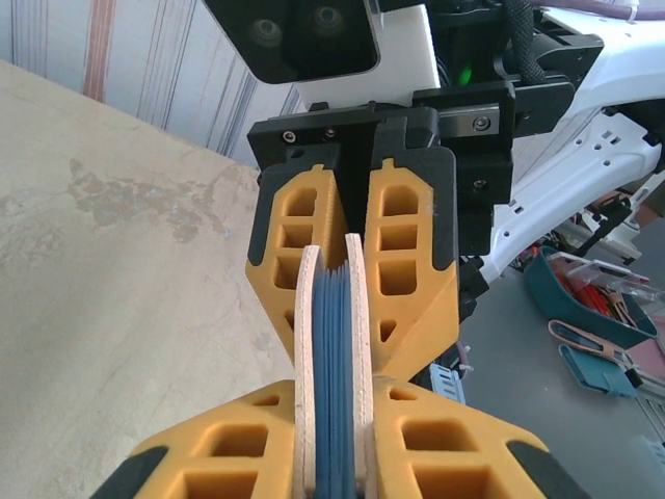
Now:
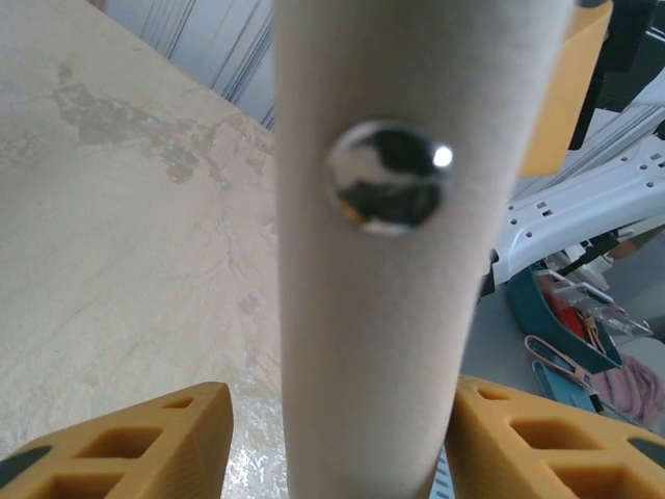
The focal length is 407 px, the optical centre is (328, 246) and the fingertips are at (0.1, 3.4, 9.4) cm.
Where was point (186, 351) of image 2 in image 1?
[209, 394]
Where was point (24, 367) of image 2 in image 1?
[74, 429]
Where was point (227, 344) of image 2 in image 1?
[245, 381]
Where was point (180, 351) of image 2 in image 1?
[204, 395]
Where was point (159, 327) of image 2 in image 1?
[183, 376]
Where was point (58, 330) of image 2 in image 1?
[98, 393]
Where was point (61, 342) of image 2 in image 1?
[102, 403]
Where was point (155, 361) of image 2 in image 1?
[183, 406]
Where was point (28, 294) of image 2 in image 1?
[70, 367]
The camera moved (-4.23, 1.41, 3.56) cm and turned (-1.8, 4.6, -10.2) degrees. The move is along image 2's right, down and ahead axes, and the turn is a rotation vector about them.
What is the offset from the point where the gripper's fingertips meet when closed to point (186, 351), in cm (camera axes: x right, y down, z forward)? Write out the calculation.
Same point in image 1: (209, 394)
Lens distortion: small
With the camera's turn undone = (209, 394) rotated by (1.8, -4.6, 10.2) degrees = (150, 357)
Disparity in x = 150 - 186 = -36 px
Pixels from centre = 150 - 328 = -178 px
Depth = (focal length * move right - pixels from centre * move ahead) / disparity = (407 * (-4.23) - (-178) * 3.56) / (-36) = (-1721.61 - (-633.68)) / (-36) = -1087.93 / (-36) = 30.2 cm
Right of the camera = (x - centre x) * depth / focal length = (186 - 328) * 30.2 / 407 = -10.5 cm
Down from the camera = (y - centre y) * depth / focal length = (351 - 246) * 30.2 / 407 = 7.8 cm
Offset = (right, down, depth) - fingertips = (-10.5, 7.8, 30.2) - (0.1, 3.4, 9.4) = (-10.6, 4.4, 20.8) cm
Between the fingers? no
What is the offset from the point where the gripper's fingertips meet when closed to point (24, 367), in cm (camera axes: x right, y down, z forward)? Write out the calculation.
Same point in image 1: (74, 429)
Lens distortion: small
With the camera's turn undone = (74, 429) rotated by (1.8, -4.6, 10.2) degrees = (0, 371)
Disparity in x = 0 - 24 = -24 px
Pixels from centre = 0 - 328 = -328 px
Depth = (focal length * move right - pixels from centre * move ahead) / disparity = (407 * (-4.23) - (-328) * 3.56) / (-24) = (-1721.61 - (-1167.68)) / (-24) = -553.93 / (-24) = 23.1 cm
Right of the camera: about -17.6 cm
Down from the camera: about 7.0 cm
Offset = (right, down, depth) - fingertips = (-17.6, 7.0, 23.1) - (0.1, 3.4, 9.4) = (-17.7, 3.6, 13.7) cm
Between the fingers? no
